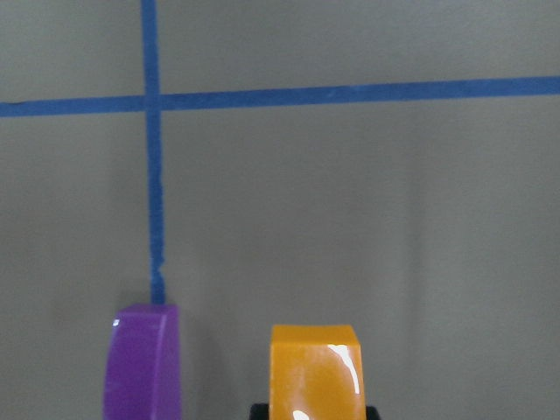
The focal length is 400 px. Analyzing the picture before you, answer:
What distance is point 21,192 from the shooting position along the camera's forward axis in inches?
10.45

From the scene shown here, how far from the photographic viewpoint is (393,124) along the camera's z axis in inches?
9.01

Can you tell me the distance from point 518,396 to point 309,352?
160 millimetres

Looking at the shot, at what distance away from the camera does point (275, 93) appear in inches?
9.37

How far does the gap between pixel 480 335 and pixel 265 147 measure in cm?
16.2

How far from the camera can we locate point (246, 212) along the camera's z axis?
0.243 meters

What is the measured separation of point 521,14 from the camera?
8.54 inches

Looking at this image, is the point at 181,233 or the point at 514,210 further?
the point at 181,233

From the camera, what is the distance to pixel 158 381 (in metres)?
0.222

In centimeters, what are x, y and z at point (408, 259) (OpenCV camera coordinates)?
(7.2, 2.9, 23.0)

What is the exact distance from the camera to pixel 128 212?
0.254 m

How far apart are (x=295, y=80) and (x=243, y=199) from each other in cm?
7.6

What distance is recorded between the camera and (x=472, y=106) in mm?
222

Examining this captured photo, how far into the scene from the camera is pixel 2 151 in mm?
267

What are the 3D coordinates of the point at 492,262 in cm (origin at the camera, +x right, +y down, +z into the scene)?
(11.7, 3.0, 22.4)

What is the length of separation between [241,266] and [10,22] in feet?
0.722

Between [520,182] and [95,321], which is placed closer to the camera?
[520,182]

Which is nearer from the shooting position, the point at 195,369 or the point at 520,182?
the point at 520,182

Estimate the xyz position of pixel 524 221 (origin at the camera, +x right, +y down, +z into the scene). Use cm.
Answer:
(13.3, 0.7, 22.1)

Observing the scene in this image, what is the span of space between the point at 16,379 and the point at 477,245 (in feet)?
1.003

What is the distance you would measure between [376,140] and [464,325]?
0.379 feet
